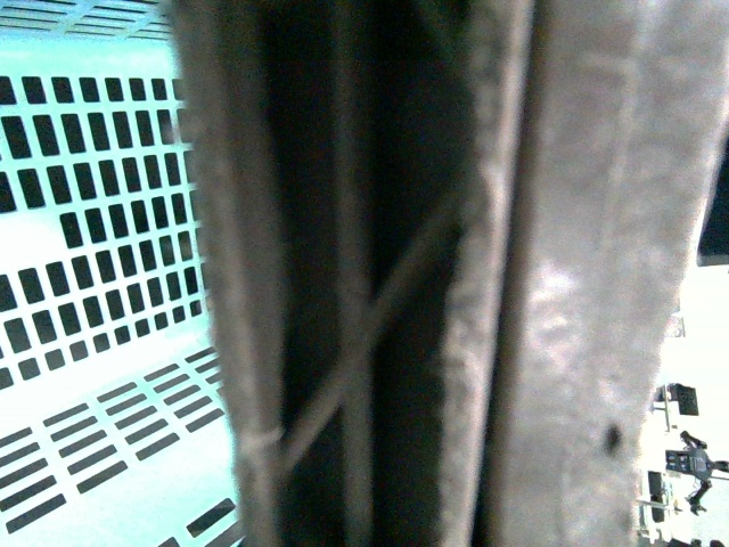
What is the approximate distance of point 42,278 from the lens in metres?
0.25

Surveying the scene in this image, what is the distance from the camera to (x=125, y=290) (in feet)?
0.94

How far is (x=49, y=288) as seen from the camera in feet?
0.83

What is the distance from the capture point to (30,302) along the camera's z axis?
9.66 inches

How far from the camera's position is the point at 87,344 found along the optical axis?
0.903 ft

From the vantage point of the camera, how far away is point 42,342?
25.5cm

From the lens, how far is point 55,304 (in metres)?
0.26
